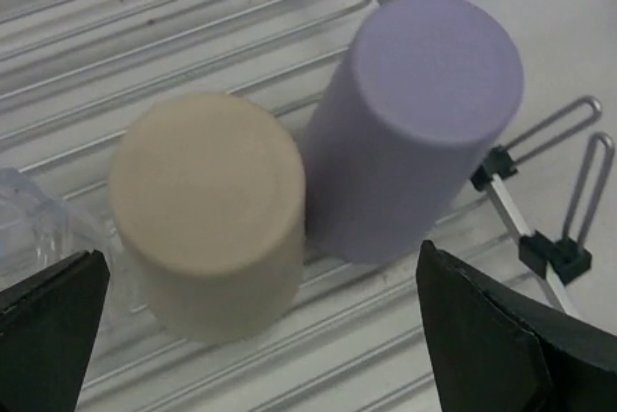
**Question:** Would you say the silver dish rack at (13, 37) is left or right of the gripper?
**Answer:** left

